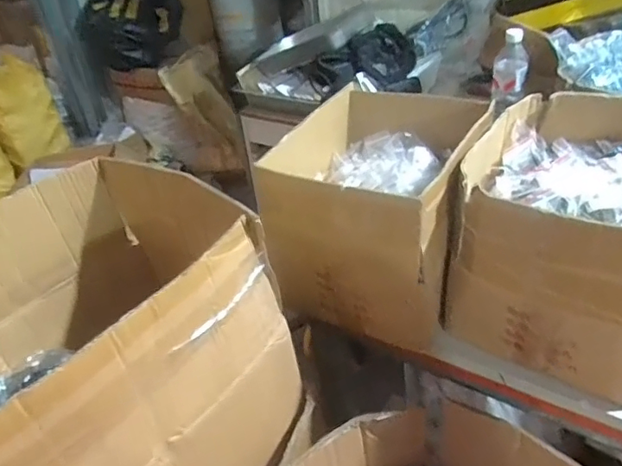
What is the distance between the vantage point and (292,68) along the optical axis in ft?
5.050

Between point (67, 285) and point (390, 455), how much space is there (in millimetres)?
549

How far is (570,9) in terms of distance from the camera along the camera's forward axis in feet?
3.659

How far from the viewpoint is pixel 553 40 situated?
93.3 centimetres

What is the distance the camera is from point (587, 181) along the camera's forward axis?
27.96 inches

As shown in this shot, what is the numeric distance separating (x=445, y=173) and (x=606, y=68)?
400 mm

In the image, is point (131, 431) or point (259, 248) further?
point (259, 248)

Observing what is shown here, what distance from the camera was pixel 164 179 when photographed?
0.861 metres

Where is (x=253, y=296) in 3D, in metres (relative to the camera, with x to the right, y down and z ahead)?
(-0.067, 0.074, 0.629)

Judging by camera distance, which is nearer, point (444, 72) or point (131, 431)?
point (131, 431)

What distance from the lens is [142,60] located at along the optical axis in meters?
2.686

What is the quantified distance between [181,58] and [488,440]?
7.553 ft

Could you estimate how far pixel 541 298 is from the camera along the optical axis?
0.616 meters

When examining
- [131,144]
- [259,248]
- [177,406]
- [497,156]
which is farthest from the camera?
[131,144]

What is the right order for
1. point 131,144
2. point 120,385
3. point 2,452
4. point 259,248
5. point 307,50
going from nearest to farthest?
point 2,452 < point 120,385 < point 259,248 < point 307,50 < point 131,144

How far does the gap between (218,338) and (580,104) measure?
0.664 m

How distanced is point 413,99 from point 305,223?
32.5 cm

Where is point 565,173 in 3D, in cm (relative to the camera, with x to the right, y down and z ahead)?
(34.8, -8.1, 73.5)

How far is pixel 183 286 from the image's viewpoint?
54.0cm

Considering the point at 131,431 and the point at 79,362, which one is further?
the point at 131,431

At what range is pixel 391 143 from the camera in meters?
0.844

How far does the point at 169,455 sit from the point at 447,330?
40.1cm

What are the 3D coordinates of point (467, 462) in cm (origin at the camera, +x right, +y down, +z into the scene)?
(21.8, 31.9, 74.7)
